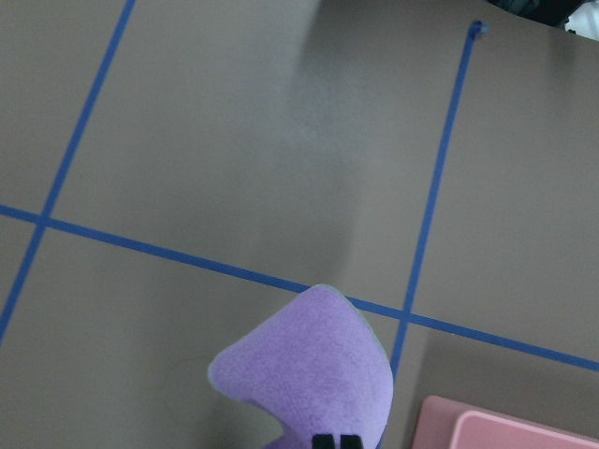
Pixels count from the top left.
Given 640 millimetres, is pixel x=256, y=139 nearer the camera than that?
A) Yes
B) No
A
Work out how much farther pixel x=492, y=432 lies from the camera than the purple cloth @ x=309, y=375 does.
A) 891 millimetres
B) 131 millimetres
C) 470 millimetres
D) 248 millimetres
D
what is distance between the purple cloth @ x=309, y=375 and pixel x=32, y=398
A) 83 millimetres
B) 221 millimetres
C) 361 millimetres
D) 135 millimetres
C
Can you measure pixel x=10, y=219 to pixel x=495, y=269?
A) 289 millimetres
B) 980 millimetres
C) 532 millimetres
C
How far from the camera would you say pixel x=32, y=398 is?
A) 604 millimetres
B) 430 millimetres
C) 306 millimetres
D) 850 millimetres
B
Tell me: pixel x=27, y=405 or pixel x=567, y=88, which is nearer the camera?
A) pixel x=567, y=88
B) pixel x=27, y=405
B
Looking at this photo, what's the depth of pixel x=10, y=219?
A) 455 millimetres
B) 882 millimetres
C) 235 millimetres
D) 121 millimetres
A
